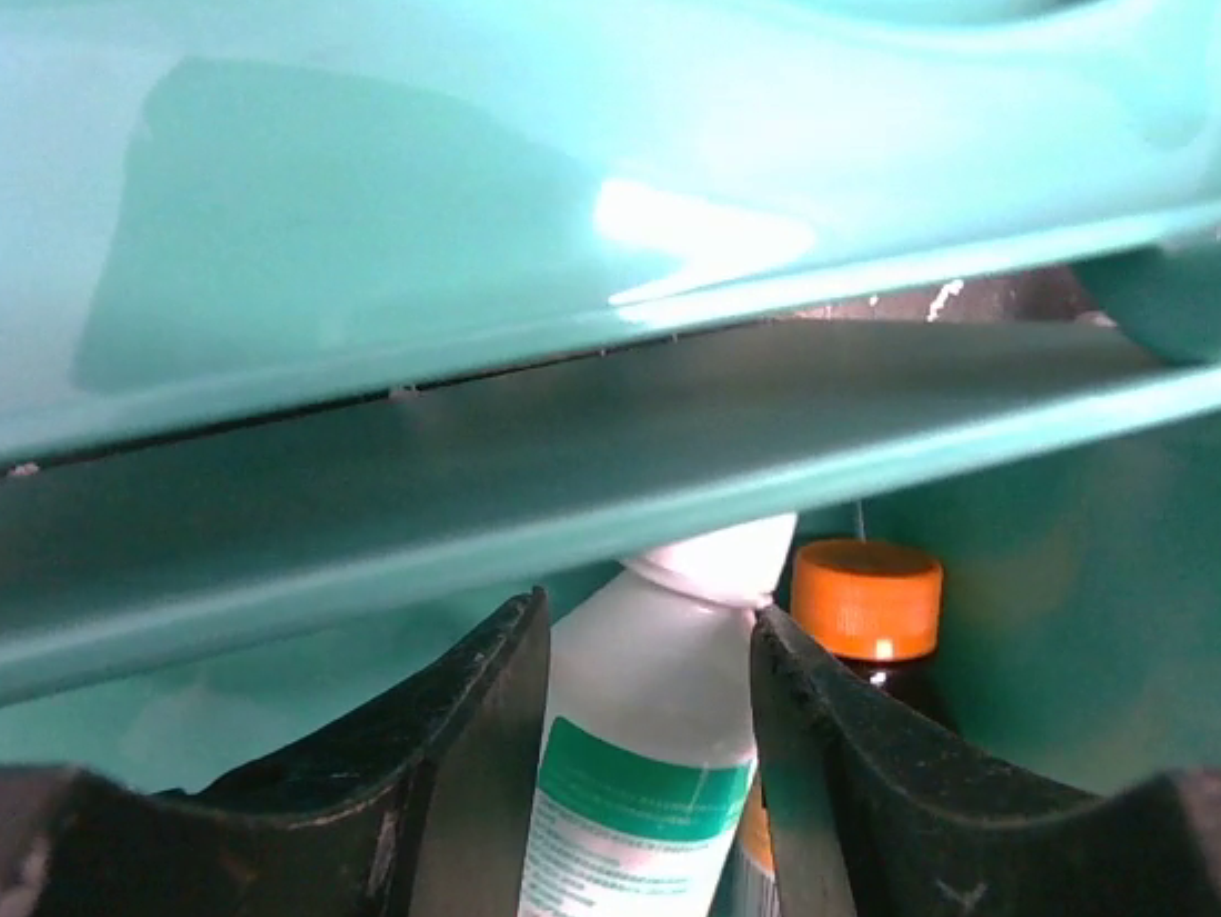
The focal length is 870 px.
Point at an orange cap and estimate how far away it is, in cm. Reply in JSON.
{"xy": [862, 593], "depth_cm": 18.2}
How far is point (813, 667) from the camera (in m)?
0.11
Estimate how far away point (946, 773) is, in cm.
7.9
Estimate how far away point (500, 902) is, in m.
0.10
